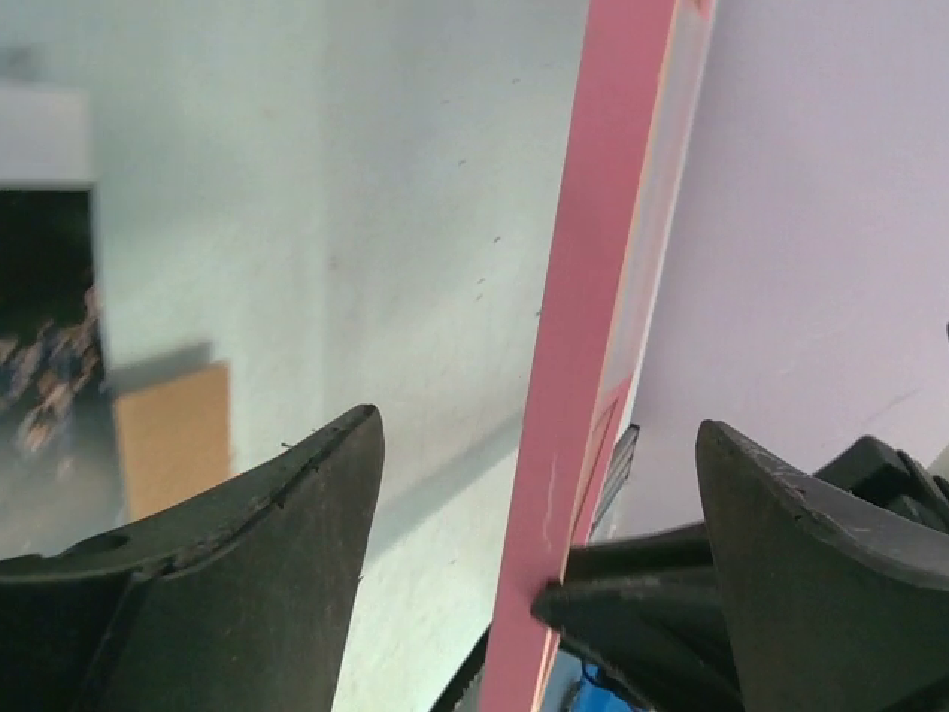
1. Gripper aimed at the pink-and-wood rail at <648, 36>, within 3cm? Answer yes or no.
no
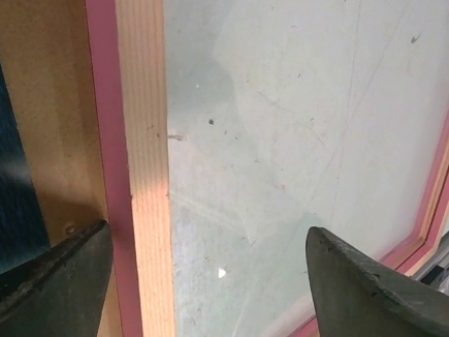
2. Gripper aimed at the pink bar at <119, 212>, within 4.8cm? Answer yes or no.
yes
